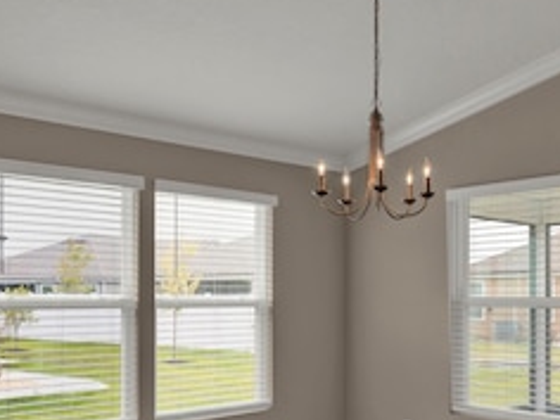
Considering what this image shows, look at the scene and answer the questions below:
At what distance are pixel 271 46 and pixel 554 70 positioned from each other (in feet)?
5.64

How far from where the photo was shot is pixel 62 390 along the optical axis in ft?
14.3

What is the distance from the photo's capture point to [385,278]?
5.47m

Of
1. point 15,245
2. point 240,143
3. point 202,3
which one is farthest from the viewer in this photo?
point 240,143

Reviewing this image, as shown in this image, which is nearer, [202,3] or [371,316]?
[202,3]

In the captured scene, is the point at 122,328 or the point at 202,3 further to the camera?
the point at 122,328

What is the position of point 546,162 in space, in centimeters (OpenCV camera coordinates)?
(164, -29, 447)

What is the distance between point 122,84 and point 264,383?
2.27 meters

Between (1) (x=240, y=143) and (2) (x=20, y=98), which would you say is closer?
(2) (x=20, y=98)

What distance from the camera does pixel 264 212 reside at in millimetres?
5428

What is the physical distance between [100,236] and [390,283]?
81.4 inches

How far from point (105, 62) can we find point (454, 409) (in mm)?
3038

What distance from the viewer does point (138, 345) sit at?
467 centimetres

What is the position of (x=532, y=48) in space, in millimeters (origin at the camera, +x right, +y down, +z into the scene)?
(1477, -931, 4317)

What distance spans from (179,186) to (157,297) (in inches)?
28.4

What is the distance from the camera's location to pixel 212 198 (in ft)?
16.8

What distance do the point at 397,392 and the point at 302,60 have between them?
8.16 ft

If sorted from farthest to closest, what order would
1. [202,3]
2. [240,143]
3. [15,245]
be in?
1. [240,143]
2. [15,245]
3. [202,3]

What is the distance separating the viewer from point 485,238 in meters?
4.85

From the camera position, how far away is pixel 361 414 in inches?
219

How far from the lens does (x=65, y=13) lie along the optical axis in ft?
11.8

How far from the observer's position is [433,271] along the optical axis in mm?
5099

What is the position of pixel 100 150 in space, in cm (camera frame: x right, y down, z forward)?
(-104, -34, 466)
